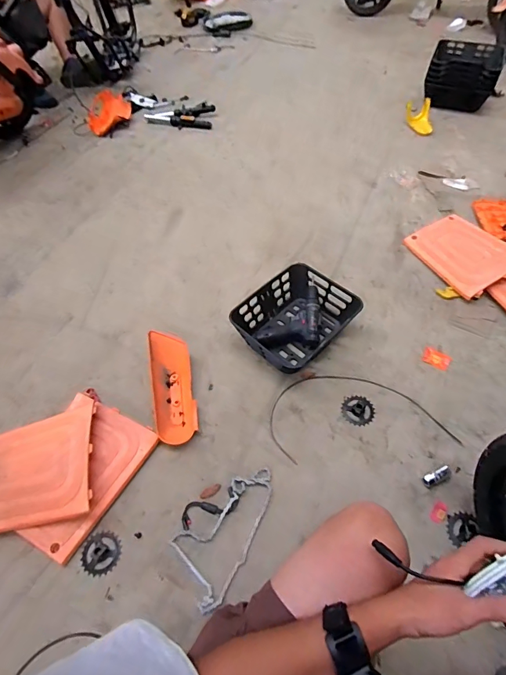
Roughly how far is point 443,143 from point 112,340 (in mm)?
1717

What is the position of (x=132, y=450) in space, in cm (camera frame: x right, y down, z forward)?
(-30.1, 28.2, 97.2)

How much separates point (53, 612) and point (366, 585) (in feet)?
2.364

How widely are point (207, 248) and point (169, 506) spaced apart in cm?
90.5

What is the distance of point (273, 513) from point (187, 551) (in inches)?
8.09

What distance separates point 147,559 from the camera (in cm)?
85.4

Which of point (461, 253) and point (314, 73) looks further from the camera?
point (314, 73)

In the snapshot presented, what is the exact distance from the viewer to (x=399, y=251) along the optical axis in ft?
4.533

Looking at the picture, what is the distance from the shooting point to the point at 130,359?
3.831ft

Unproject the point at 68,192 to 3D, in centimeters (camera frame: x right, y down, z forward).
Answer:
(-80.1, -62.8, 168.5)

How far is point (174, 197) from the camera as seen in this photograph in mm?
1613

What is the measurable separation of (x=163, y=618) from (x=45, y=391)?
66.8 cm

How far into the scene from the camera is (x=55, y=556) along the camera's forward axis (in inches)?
33.51

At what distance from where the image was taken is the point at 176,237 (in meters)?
1.481

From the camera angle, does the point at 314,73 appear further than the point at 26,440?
Yes

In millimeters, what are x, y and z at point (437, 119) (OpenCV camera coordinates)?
(905, -1067, 1904)

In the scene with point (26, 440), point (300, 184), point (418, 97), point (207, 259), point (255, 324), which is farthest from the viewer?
point (418, 97)

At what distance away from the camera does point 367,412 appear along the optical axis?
103.3 centimetres

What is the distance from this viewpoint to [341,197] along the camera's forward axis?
156.2cm

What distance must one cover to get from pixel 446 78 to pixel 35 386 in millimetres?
2264

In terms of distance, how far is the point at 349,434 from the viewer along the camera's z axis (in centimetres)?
100.9

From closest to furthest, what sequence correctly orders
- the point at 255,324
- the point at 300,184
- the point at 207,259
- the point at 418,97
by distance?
the point at 255,324, the point at 207,259, the point at 300,184, the point at 418,97

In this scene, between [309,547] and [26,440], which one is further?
[26,440]
